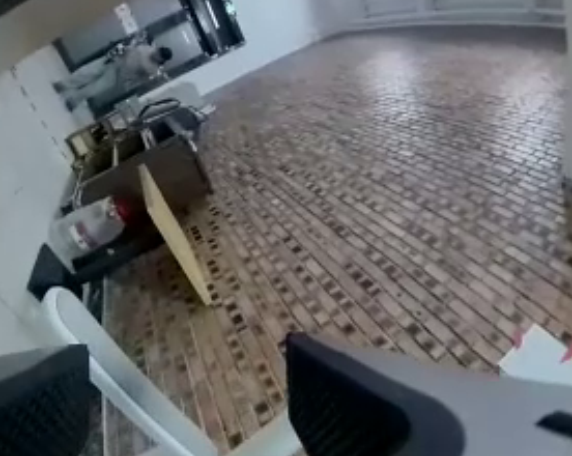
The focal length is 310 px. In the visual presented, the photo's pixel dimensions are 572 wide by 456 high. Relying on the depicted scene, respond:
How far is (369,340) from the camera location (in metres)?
1.151

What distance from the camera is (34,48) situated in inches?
44.21

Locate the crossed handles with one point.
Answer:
(146, 425)

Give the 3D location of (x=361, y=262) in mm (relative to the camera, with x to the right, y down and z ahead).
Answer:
(338, 152, 1449)

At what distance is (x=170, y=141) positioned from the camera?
1.987m

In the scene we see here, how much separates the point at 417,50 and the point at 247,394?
162.00 inches

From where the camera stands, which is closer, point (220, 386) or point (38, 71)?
point (220, 386)

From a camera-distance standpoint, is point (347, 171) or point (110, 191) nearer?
point (110, 191)

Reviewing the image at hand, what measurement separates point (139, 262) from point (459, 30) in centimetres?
486.7

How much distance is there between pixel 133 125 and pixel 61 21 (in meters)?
2.084

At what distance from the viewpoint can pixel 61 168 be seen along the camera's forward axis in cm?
209.0

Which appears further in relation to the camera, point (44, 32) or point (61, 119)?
point (61, 119)

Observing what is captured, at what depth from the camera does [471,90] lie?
2.387 metres

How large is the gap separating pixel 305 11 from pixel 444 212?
222.18 inches

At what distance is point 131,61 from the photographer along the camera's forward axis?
10.533ft

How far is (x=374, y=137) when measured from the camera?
225.1 centimetres

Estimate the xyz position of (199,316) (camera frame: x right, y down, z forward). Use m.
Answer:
(-0.384, 0.420, 1.412)

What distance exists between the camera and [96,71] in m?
3.156
